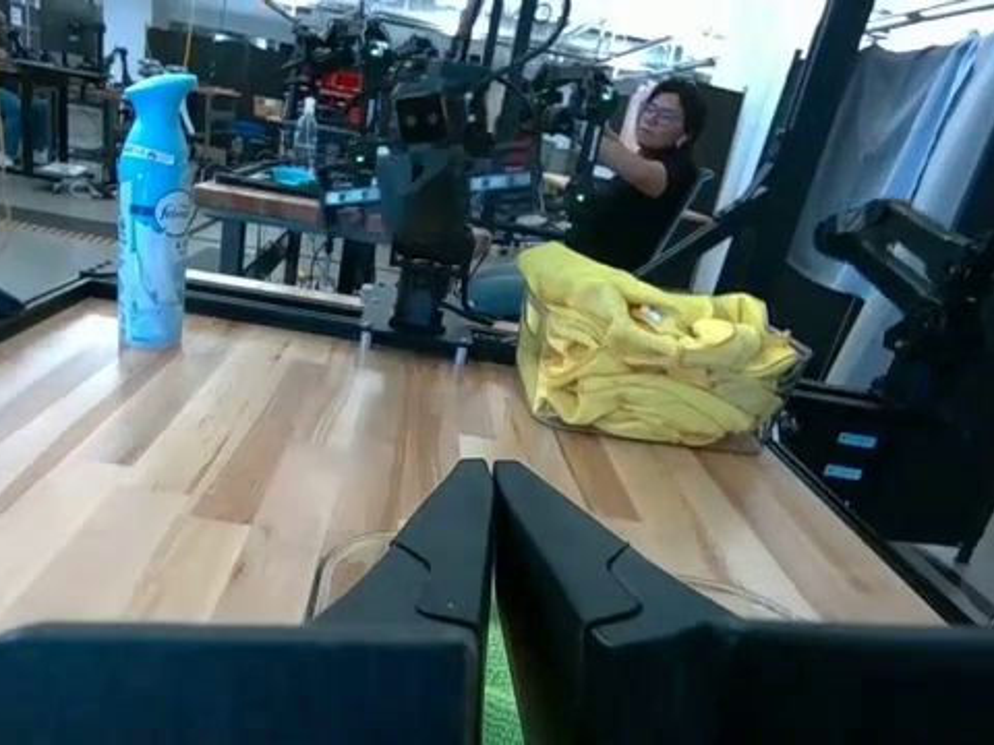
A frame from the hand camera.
Operator: camera to the bright yellow microfiber cloth at (653,363) distance pls
Use cm. Round it. Answer in JSON.
Robot: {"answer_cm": 60}
Operator: Grasp planning: width of the bright yellow microfiber cloth at (653,363)? Use cm. Round it. Answer in JSON.
Robot: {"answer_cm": 14}
Operator: Give the true size of the bright yellow microfiber cloth at (653,363) along its longest axis. Use cm. Round it. Answer in JSON.
Robot: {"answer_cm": 24}
